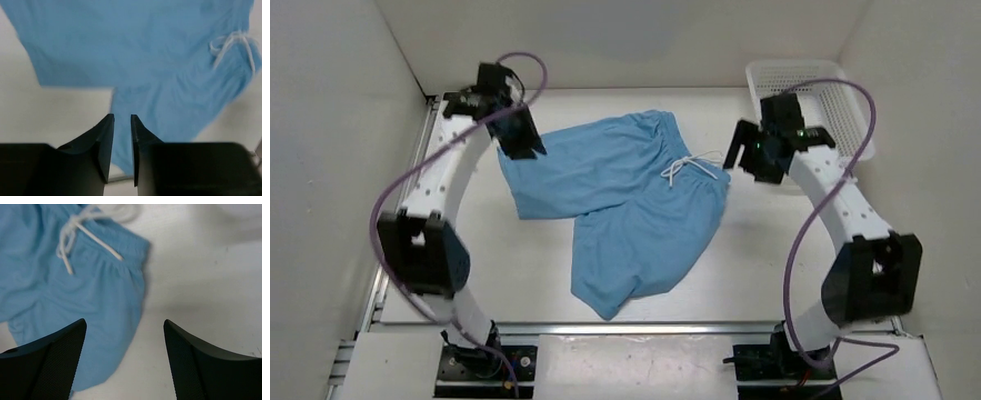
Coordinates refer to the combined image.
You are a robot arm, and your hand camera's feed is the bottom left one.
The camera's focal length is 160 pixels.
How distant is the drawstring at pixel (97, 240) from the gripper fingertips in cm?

18.6 centimeters

